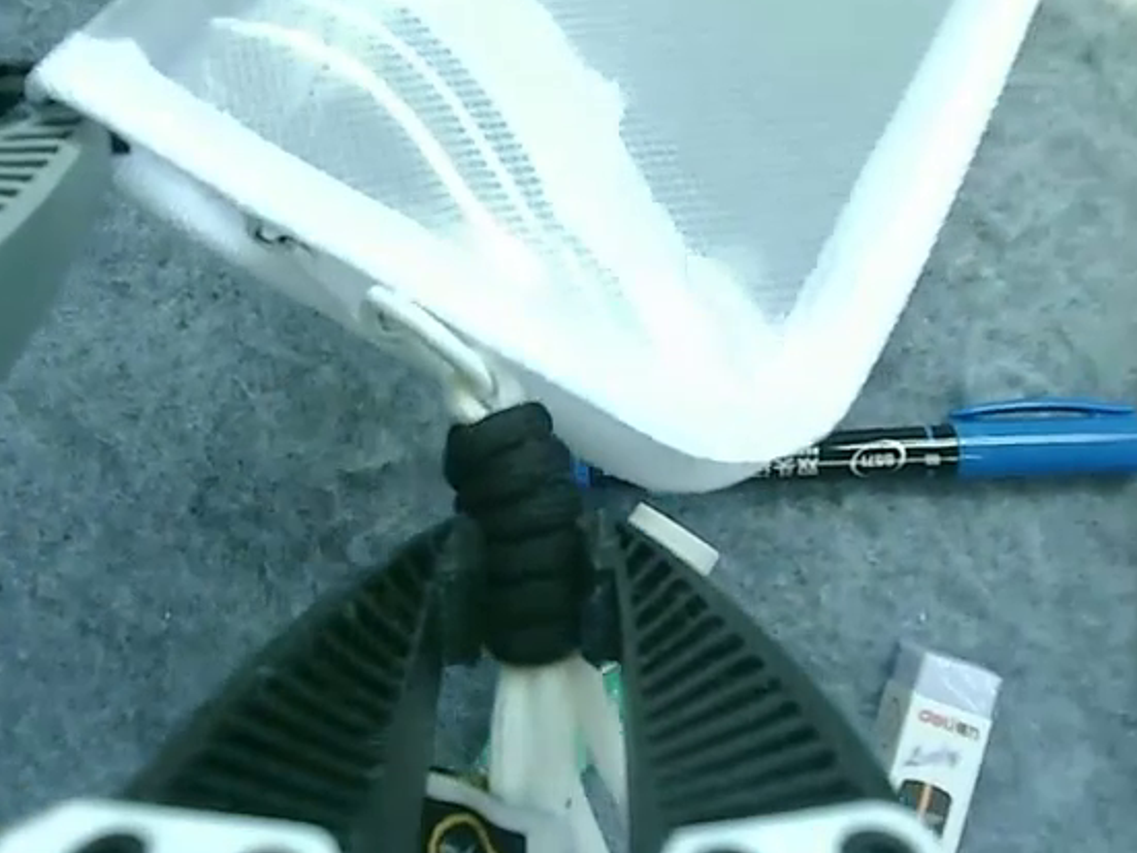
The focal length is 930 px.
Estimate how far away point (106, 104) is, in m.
0.131
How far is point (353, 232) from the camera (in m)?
0.133
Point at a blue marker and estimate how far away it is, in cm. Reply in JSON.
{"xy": [966, 445], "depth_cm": 19.0}
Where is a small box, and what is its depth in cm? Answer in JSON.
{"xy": [929, 736], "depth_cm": 17.6}
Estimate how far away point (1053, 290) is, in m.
0.204
